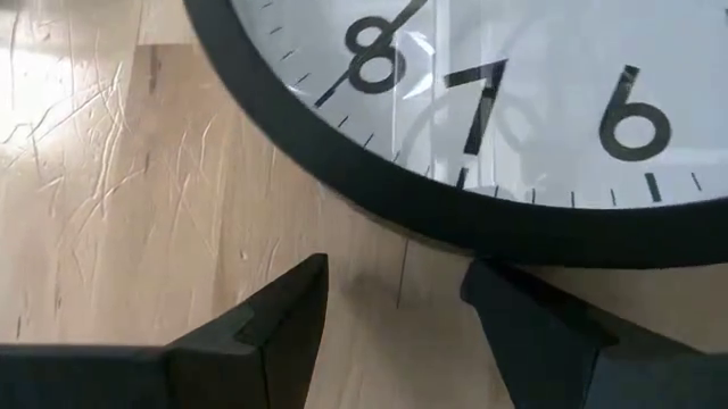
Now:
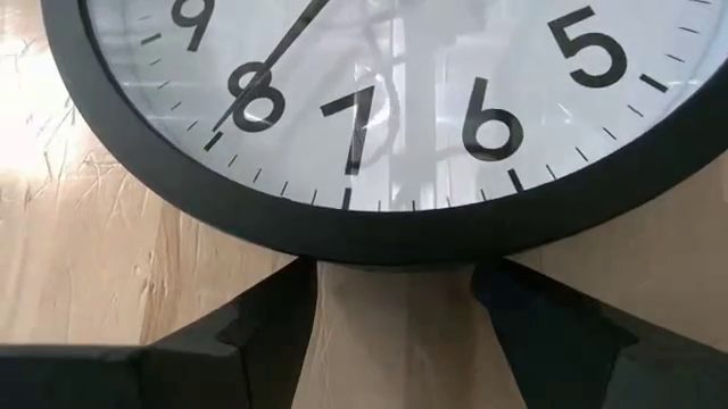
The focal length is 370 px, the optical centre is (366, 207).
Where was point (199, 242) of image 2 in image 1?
hidden
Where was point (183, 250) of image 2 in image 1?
hidden
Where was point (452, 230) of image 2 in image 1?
moved
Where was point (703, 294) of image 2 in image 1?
out of view
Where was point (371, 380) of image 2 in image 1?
out of view
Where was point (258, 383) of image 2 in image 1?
on the gripper
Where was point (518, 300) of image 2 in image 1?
on the gripper
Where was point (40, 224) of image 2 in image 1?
[67, 314]
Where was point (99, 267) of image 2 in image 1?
hidden
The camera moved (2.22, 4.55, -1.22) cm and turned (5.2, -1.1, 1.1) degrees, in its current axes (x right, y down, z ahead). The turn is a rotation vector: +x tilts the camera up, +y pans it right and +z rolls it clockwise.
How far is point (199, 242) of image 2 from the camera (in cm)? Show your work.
Match in image 1: hidden, so can't triangulate
Estimated depth ≈ 12.8 cm
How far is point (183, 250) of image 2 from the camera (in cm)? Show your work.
Match in image 1: hidden, so can't triangulate
Estimated depth ≈ 12.9 cm
